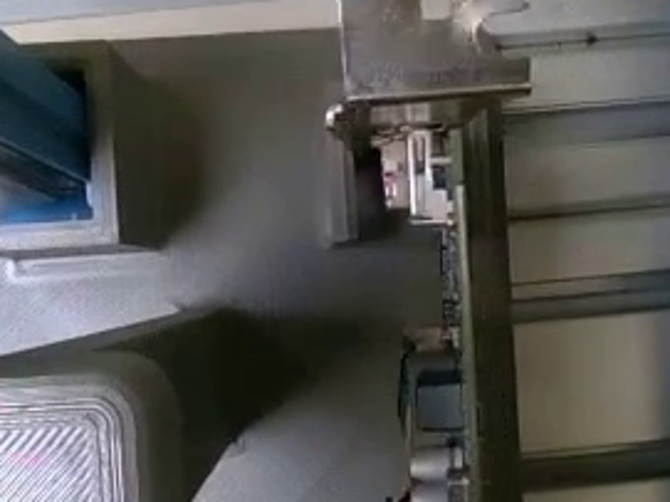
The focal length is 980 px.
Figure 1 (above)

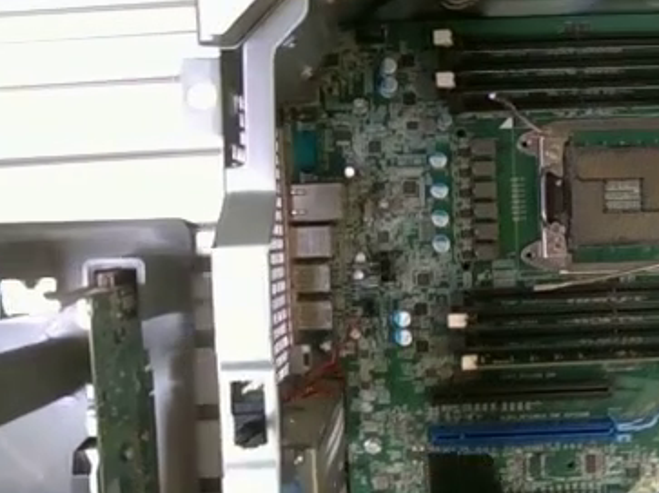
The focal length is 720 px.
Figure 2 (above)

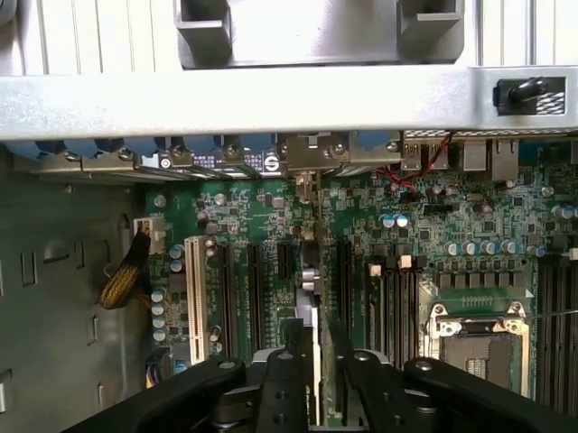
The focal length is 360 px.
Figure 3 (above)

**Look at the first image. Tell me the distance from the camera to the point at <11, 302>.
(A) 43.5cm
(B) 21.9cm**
B

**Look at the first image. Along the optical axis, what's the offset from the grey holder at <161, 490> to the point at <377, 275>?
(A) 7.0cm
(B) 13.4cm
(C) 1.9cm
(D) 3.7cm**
B

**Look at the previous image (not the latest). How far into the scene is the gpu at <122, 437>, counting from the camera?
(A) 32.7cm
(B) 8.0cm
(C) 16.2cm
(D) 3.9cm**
A

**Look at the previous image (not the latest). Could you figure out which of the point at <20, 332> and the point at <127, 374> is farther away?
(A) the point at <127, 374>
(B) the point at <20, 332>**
B

